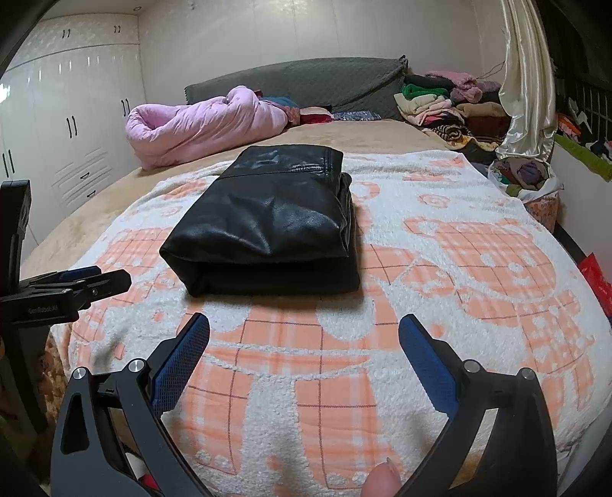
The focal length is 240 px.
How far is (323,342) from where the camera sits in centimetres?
19.8

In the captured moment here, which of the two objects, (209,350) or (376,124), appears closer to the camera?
(209,350)

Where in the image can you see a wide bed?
(390, 132)

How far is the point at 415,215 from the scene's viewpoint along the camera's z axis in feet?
1.176

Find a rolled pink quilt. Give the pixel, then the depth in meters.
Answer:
(198, 128), 0.938 meters

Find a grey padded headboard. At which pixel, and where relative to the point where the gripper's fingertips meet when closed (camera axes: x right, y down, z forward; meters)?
(306,82), offset (0.016, -1.528, 1.554)

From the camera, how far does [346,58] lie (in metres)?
1.570

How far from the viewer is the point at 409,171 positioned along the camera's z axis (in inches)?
21.01

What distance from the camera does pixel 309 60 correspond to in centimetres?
161.3

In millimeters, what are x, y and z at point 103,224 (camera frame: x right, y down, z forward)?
(-626, -83, 528)

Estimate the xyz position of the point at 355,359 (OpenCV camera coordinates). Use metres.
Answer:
(0.044, 0.093, 0.182)

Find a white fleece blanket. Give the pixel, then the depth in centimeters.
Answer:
(440, 245), 28.4 centimeters

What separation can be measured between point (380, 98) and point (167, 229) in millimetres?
1991

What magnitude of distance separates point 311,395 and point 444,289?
0.175m

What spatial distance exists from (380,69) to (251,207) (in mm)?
2118

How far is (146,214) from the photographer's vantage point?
0.500m

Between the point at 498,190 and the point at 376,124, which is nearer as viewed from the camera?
the point at 498,190

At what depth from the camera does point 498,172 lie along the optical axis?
1064mm

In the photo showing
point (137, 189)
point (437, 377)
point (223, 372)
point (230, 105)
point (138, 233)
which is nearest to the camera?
point (437, 377)

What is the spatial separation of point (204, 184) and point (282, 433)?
0.616m

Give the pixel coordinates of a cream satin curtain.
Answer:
[529,76]

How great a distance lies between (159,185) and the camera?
648mm
